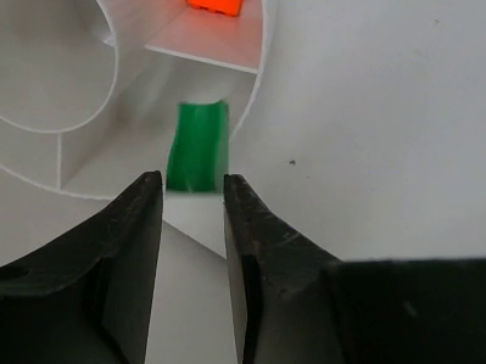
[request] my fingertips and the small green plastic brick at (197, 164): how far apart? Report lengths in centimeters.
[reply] ~0.7 cm
